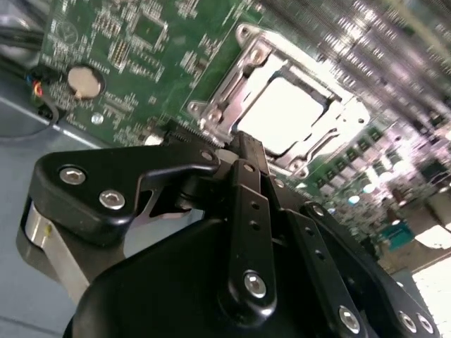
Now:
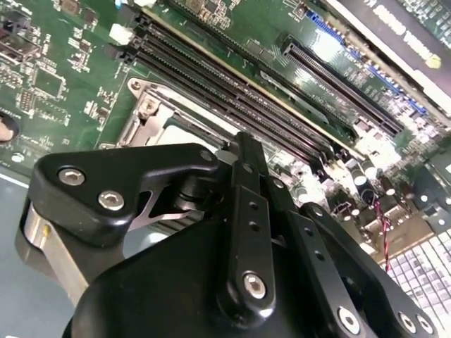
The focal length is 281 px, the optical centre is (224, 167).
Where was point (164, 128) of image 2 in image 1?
[269, 82]
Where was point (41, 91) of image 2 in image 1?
[138, 40]
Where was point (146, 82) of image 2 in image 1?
[256, 29]
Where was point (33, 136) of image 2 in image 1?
[118, 94]
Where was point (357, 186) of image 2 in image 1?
out of view
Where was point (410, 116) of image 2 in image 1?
out of view
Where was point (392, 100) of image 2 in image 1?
out of view
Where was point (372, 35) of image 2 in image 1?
out of view
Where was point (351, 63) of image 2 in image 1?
out of view
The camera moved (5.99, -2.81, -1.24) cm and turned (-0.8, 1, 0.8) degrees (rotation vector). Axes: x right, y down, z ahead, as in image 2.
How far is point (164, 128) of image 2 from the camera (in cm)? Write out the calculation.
In image 1: (269, 82)
Lens distortion: small
Without the rotation = (269, 82) rotated by (0.8, -1, -0.8) degrees = (263, 77)
Parallax in x = 263 - 164 = 99 px
Pixels from centre = 263 - 224 = 39 px
Depth = (focal length * move right - pixels from centre * move ahead) / parallax = (281 * 5.99 - 39 * (-1.24)) / 99 = (1683.19 - (-48.36)) / 99 = 1731.55 / 99 = 17.5 cm
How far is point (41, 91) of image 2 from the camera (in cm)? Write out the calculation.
In image 1: (138, 40)
Lens distortion: small
Without the rotation = (138, 40) rotated by (0.8, -1, -0.8) degrees = (130, 36)
Parallax in x = 130 - 41 = 89 px
Pixels from centre = 130 - 224 = -94 px
Depth = (focal length * move right - pixels from centre * move ahead) / parallax = (281 * 5.99 - (-94) * (-1.24)) / 89 = (1683.19 - 116.56) / 89 = 1566.63 / 89 = 17.6 cm
